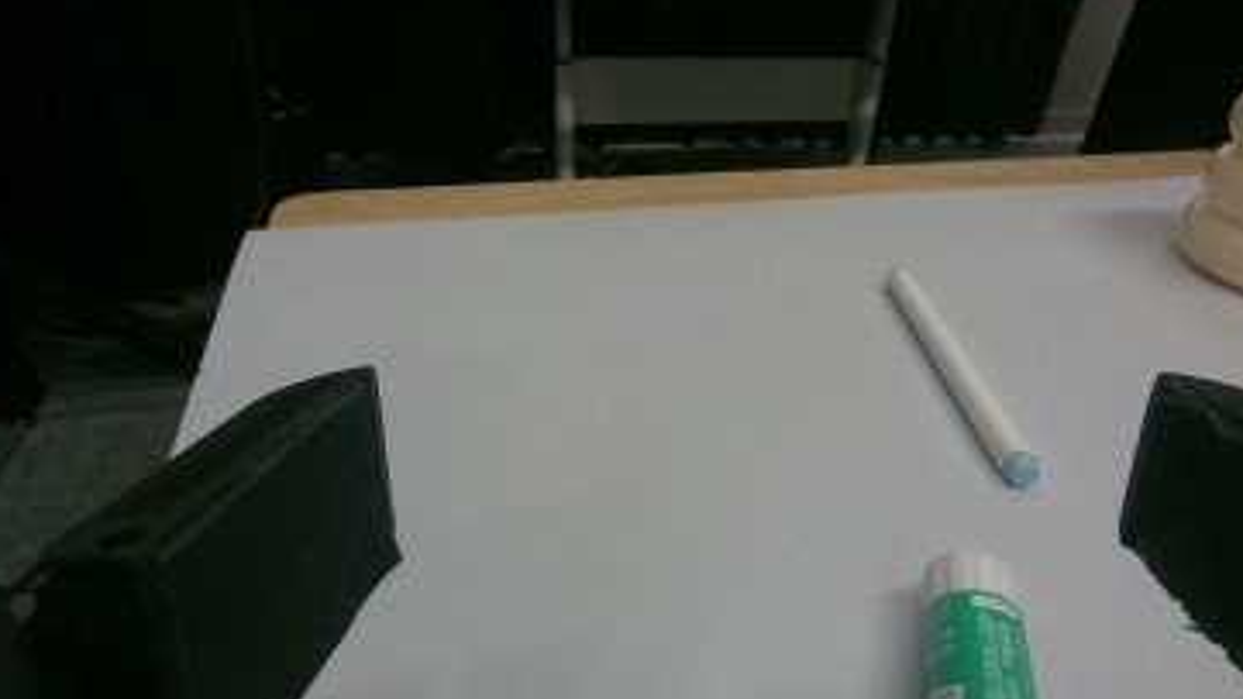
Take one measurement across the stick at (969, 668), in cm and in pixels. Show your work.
Real span ≈ 2.4 cm
Endpoints: (923, 672), (1026, 664)
Apparent span = √((1026 - 923)² + (672 - 664)²) = 103 px
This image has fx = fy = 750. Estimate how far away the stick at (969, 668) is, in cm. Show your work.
Distance from the camera = focal length × real span / apparent span = 750 × 2.4 / 103 = 17.5 cm
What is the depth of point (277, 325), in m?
0.31
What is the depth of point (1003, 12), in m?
2.21
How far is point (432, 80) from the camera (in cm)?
165.0
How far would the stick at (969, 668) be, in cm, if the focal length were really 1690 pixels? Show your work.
Distance from the camera = focal length × real span / apparent span = 1690 × 2.4 / 103 = 39.4 cm
